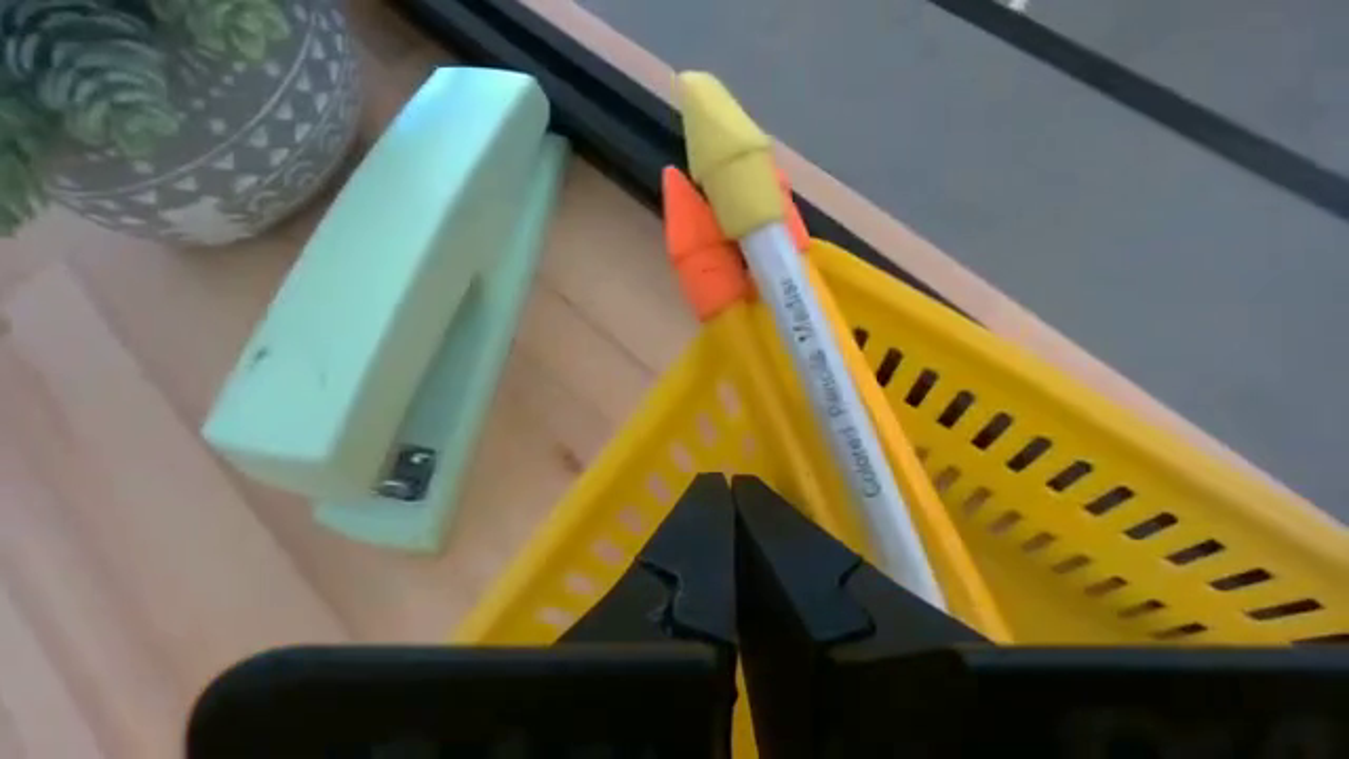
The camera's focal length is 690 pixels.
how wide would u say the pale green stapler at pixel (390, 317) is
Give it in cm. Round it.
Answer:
My estimate is 5 cm.
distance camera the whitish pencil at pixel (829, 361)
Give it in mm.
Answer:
The depth is 103 mm.
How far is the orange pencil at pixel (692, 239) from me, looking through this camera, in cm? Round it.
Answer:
The depth is 11 cm.
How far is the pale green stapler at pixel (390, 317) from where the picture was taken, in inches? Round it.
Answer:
That's 5 in.
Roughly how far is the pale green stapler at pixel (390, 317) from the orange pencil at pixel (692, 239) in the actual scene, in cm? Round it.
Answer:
Just about 6 cm.
